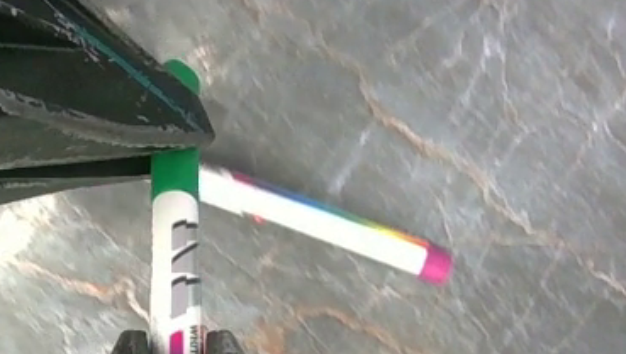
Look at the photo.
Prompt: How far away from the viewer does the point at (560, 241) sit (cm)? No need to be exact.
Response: 21 centimeters.

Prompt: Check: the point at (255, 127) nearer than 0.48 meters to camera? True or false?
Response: True.

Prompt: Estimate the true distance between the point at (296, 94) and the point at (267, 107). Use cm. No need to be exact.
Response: 1 centimeter.

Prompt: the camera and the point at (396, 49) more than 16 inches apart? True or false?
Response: False.

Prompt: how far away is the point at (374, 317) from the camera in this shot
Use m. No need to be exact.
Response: 0.21 meters.

